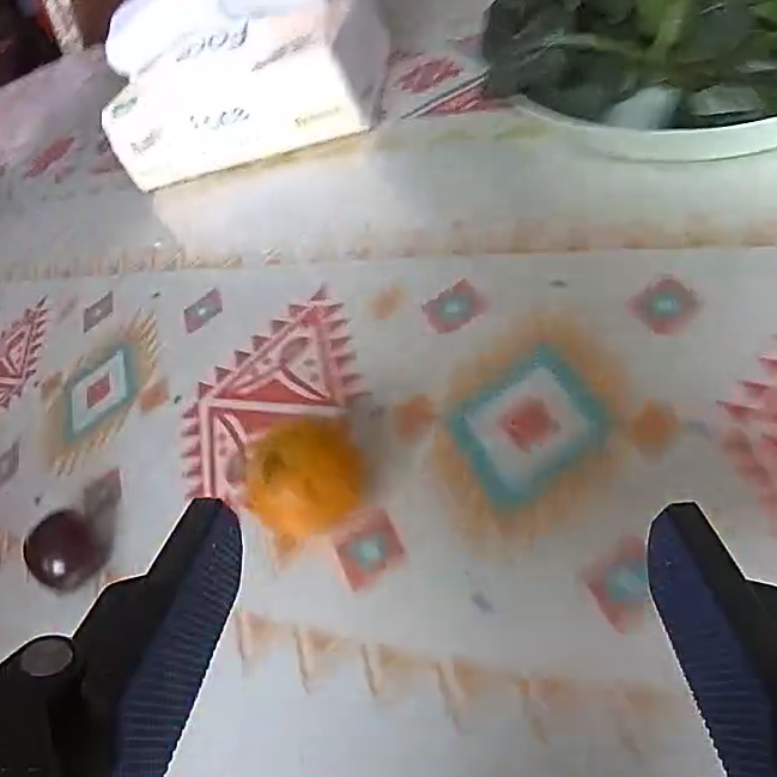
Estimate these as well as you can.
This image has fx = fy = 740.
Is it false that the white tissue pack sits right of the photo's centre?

Yes.

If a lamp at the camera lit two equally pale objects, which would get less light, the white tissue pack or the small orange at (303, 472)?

The white tissue pack.

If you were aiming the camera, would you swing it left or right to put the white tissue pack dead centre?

Left.

